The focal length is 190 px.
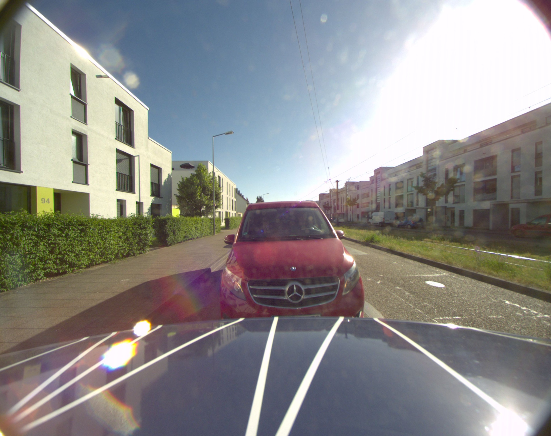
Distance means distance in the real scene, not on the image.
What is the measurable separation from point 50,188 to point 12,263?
5.60 meters

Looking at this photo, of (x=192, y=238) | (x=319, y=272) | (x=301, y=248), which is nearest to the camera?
(x=319, y=272)

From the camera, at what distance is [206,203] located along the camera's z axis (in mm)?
16407

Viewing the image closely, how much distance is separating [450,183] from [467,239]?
12.6 m

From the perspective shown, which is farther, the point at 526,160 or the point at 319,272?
the point at 526,160

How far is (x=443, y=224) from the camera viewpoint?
26518 millimetres

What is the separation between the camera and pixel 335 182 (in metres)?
30.4

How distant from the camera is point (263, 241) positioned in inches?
163

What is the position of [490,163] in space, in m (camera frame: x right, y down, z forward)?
(26.44, -6.94, 23.91)

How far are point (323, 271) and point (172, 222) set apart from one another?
9.69 m

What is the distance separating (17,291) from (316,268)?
6066mm

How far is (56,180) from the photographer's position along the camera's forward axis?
7.84 meters

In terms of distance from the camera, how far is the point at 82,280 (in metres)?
4.91

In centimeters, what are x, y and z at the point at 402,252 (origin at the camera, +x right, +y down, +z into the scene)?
(487, 126, 750)

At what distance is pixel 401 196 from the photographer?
40.0 m

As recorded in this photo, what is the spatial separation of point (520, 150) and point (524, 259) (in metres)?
22.2

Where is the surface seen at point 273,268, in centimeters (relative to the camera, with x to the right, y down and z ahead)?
(-4, 59, 234)

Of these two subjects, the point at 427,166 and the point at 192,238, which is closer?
the point at 192,238

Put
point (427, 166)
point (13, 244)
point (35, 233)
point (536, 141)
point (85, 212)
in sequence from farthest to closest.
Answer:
point (427, 166) → point (536, 141) → point (85, 212) → point (35, 233) → point (13, 244)

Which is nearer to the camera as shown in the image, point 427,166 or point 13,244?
point 13,244

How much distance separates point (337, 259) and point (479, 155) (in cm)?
3327

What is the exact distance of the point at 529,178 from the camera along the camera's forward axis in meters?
19.2

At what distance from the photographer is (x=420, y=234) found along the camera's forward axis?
16890 millimetres
